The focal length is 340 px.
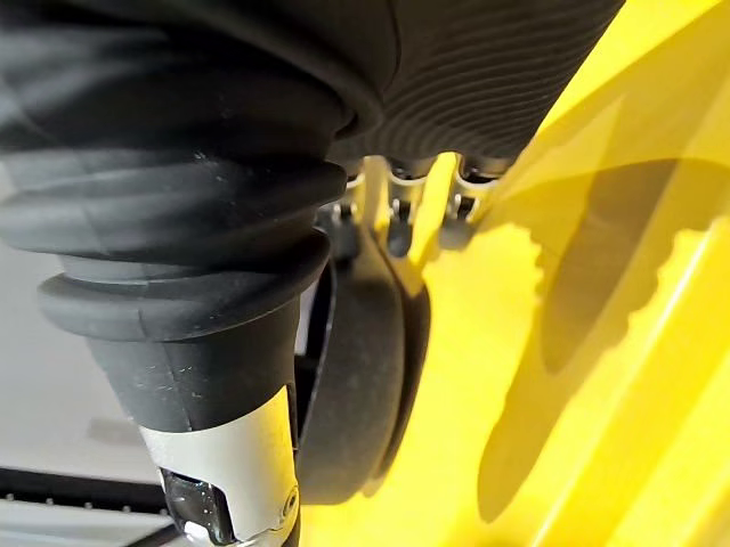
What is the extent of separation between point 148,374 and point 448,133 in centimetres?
8.5

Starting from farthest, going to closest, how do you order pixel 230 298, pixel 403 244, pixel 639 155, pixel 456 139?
pixel 403 244, pixel 639 155, pixel 456 139, pixel 230 298

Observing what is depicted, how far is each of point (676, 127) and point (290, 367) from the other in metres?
0.167

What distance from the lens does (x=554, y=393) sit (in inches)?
6.41

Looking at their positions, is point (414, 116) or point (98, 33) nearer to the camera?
point (98, 33)

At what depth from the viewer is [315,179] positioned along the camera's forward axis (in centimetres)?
6.6

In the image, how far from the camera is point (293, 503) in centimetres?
10.1

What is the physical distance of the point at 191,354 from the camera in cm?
6.5

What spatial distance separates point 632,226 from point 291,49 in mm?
157

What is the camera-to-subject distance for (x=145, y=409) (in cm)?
7.4

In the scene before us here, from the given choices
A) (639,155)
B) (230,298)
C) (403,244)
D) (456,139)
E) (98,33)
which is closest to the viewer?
(98,33)

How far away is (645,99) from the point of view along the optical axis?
0.135 meters

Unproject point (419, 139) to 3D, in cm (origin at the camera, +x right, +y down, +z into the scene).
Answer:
(1.5, -3.7, 8.5)

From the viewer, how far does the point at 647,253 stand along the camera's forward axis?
14.1 cm

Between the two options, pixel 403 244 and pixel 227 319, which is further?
pixel 403 244

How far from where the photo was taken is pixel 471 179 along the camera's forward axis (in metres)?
0.121

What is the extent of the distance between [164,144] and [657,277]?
0.172m

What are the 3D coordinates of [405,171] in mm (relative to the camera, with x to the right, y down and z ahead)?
(17, -43, 128)

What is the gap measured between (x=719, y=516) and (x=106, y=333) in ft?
0.695

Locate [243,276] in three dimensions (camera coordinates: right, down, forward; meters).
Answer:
(-0.020, -0.002, 0.062)

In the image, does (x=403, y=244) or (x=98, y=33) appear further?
(x=403, y=244)

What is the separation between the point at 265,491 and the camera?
88 millimetres

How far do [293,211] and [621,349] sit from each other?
0.153m
